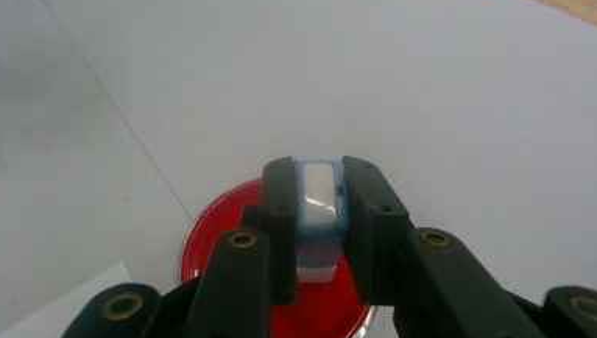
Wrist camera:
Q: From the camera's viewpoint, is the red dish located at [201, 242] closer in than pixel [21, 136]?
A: Yes
